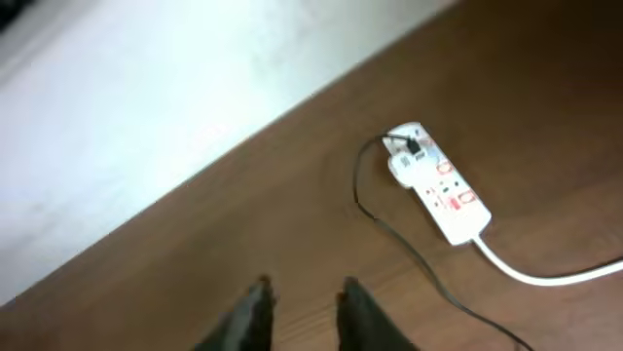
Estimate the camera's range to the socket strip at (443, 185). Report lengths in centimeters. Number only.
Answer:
44.2
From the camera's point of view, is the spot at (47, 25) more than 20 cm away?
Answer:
yep
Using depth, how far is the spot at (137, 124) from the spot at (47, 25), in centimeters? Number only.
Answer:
20.0
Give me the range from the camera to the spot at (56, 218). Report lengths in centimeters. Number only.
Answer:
69.3
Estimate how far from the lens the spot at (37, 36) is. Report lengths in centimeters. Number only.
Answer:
43.6
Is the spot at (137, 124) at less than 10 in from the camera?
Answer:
nope
